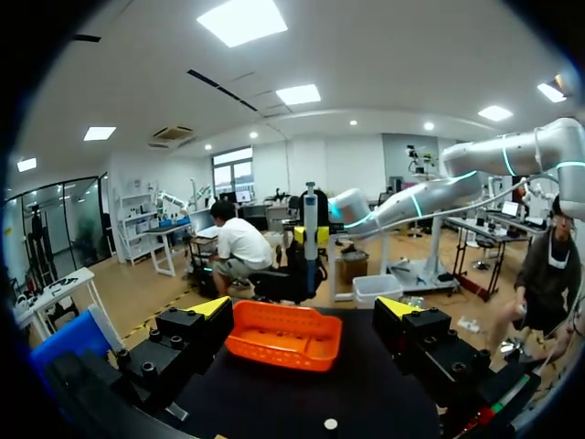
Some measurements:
How far into the scene is pixel [289, 336], counting from the camera? (Unit: feet) Answer in a sentence.
Answer:
I'd estimate 1.6 ft.
Compute the depth of pixel [242, 295] in camera coordinates. (Unit: feet) Answer in a sentence.
Answer:
That's 6.9 ft.
Estimate the camera's range to pixel [175, 281]. (Unit: feet) Answer in a sentence.
Answer:
It's 7.8 ft away.
From pixel [170, 186], how far is pixel [289, 336]? (Unit: feet) Tell me briefly.
Answer:
17.5 ft or so.
how far is pixel [149, 134] from pixel [175, 281] in real life
(Unit: feet) Answer in a sentence.
Answer:
My estimate is 9.4 ft.
Give me the depth of pixel [170, 186]. (Unit: feet) Tell me briefly.
Answer:
About 13.9 ft.
Kindly provide the distance between pixel [231, 209] and pixel [385, 260]. (Unit: feet) Answer in a sentence.
Answer:
It's about 5.1 ft.
